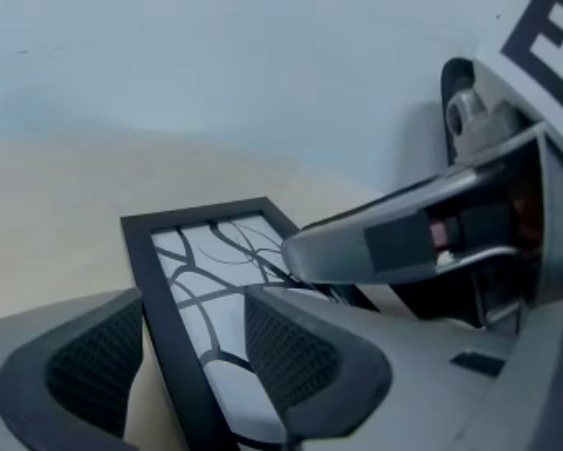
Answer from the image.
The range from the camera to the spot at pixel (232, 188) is 12 inches.
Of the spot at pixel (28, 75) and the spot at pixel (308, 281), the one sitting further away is the spot at pixel (28, 75).
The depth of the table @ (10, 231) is 5 inches.
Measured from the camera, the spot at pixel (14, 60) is 14 inches away.
